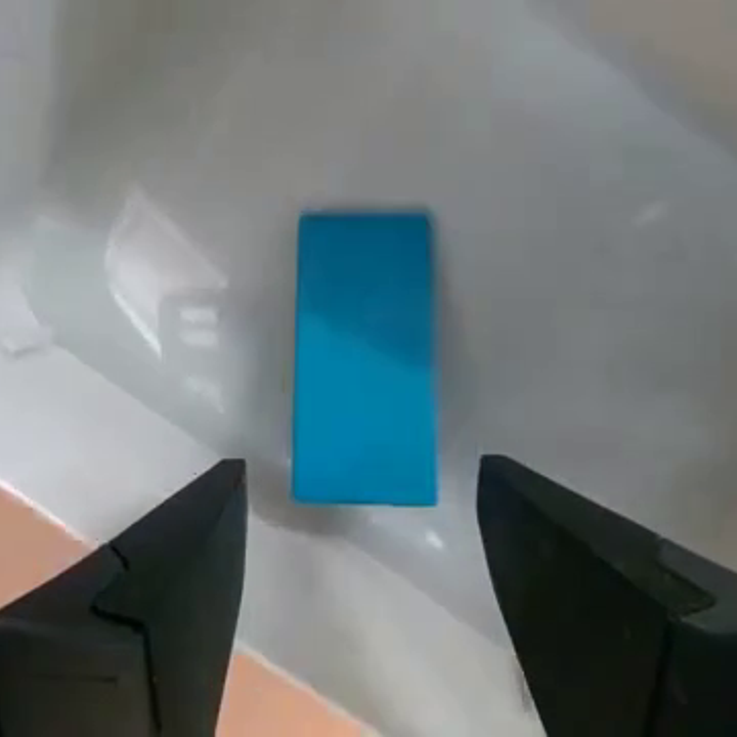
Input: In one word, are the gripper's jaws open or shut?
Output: Open
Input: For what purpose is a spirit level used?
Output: A spirit level is used to check whether a surface is horizontal or vertical.
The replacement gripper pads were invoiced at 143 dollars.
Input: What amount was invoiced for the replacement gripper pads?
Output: 143 dollars
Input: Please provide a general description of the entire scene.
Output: A plain blue rectangular object rests on a glossy, pale grey surface that shows bright reflections. Two dark gripper fingers enter from the lower corners, and patches of an orange-tan surface are visible at the lower left.
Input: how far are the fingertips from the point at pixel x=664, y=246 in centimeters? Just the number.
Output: 9.0
